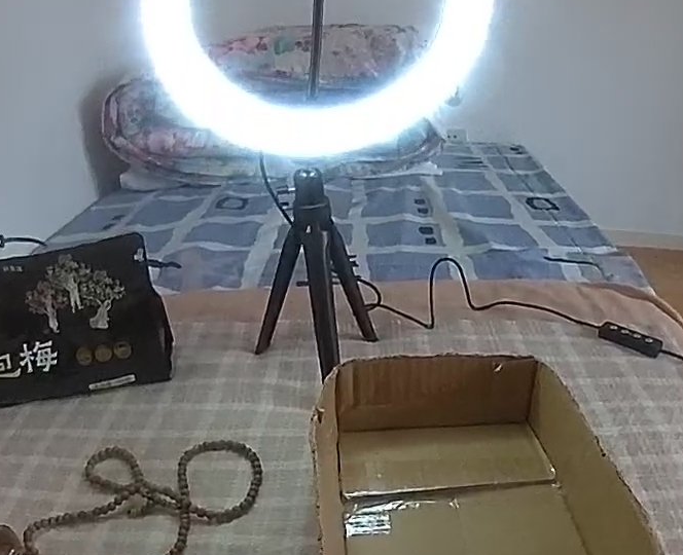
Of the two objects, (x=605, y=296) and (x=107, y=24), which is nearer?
(x=605, y=296)

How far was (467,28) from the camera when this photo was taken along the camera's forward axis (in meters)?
0.459

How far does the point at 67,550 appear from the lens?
1.265ft

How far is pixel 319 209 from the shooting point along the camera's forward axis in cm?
53.8

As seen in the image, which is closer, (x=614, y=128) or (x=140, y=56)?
(x=140, y=56)

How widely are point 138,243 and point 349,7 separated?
1.308m

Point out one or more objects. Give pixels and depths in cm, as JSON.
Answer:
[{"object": "cardboard box", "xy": [635, 543], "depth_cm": 30.4}]

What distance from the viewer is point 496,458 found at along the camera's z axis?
17.60 inches

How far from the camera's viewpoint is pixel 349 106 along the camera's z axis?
0.491m

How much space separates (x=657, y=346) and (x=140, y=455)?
0.506 meters

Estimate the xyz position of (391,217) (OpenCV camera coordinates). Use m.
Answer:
(0.084, -0.104, 1.085)

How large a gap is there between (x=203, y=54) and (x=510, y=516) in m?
0.406

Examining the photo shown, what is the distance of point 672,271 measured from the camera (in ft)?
5.520

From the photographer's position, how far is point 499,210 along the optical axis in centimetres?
113.6

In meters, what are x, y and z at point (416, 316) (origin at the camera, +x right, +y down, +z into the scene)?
(0.081, 0.042, 0.690)

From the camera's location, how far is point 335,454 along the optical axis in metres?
0.448

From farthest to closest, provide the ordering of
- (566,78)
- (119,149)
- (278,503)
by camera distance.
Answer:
(566,78) → (119,149) → (278,503)

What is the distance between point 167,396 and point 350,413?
0.615 ft
